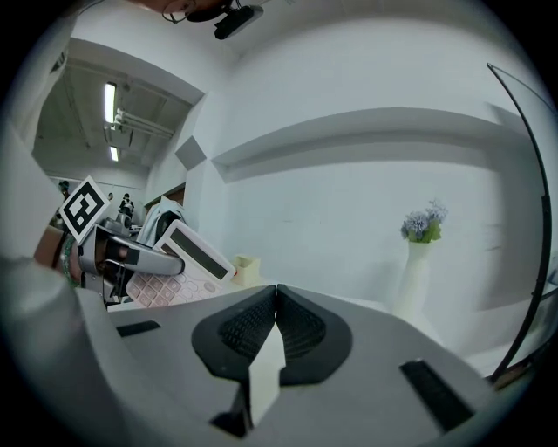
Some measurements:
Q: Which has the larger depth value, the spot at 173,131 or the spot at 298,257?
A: spot at 173,131
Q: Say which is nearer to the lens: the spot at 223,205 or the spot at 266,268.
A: spot at 266,268
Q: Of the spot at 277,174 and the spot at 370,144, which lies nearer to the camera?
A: spot at 370,144
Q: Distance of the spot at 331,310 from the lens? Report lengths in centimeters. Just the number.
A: 6.6
